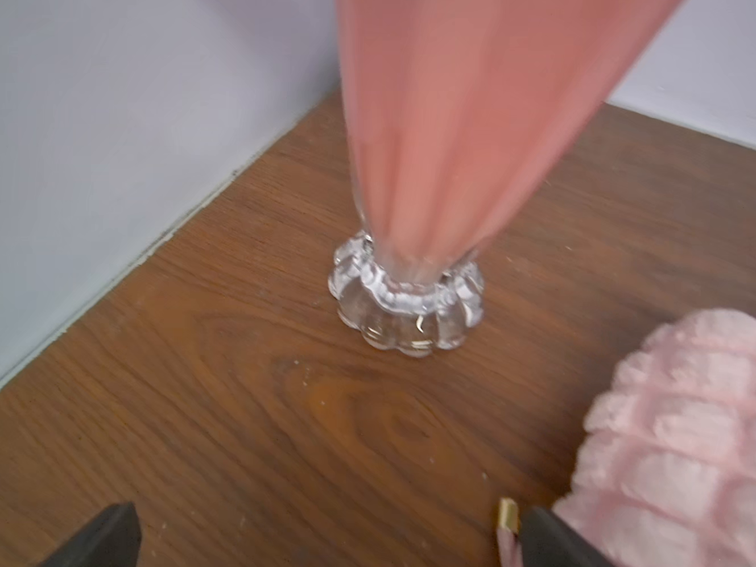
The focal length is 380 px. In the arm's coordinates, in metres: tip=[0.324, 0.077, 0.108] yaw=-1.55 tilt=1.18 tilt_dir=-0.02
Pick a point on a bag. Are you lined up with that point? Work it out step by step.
Bag: pixel (727, 459)
Where the gripper would land if lowered straight down: (310, 549)
Error right in the picture: about 0.140 m
Error up in the picture: about 0.018 m
Picture right, in the arm's axes = (cos(yaw), sin(yaw)) = (cos(-1.55), sin(-1.55)) = (0.021, -1.000)
Picture up, in the arm's axes = (-sin(yaw), cos(yaw)) = (1.000, 0.021)
Move = error right * picture right + error up * picture up = 0.140 * (0.021, -1.000) + 0.018 * (1.000, 0.021) = (0.021, -0.140) m
Goal = tip + move = (0.324, 0.077) + (0.021, -0.140) = (0.345, -0.063) m
Distance to move = sqrt(0.021^2 + (-0.140)^2) = 0.142 m
Lined up (within 0.02 m)? 0.142 >= 0.02, so no
